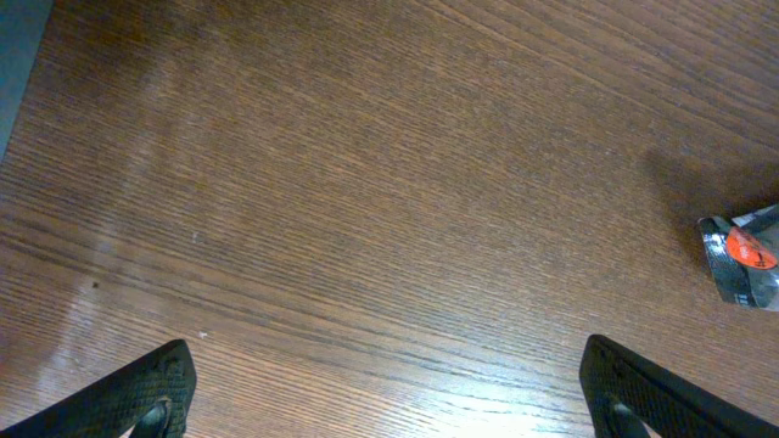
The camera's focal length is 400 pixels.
Q1. Is the tool tip left of the packet?
1: Yes 2: No
A1. 1

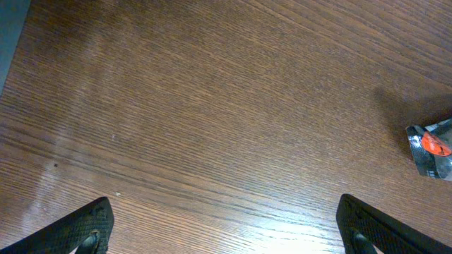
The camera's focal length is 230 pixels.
Q2. Is the tool tip left of the packet?
1: No 2: Yes
A2. 2

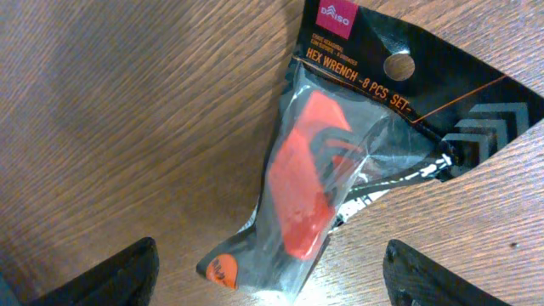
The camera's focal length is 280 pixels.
Q3. Is the tool tip left of the packet?
1: No 2: Yes
A3. 2

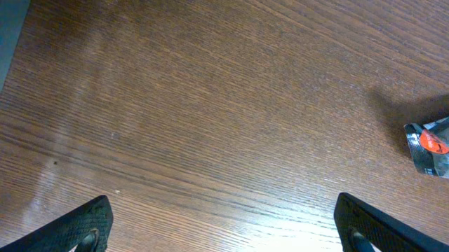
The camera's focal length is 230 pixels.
Q4. Is the tool tip left of the packet?
1: No 2: Yes
A4. 2

